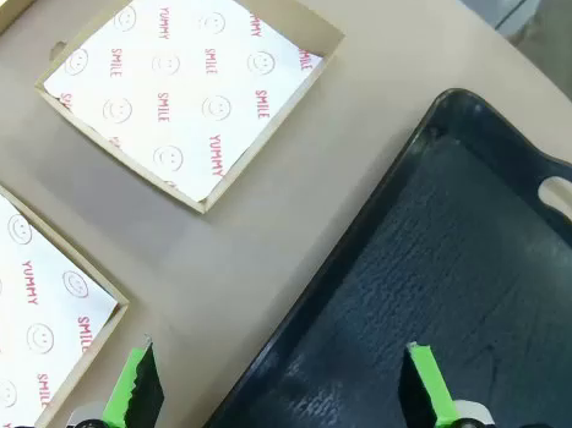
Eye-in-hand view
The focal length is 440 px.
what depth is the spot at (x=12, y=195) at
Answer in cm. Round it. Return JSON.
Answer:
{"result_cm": 24}
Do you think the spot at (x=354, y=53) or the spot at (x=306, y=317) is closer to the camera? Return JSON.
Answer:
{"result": "spot at (x=306, y=317)"}
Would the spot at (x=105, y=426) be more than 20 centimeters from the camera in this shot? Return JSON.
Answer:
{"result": false}
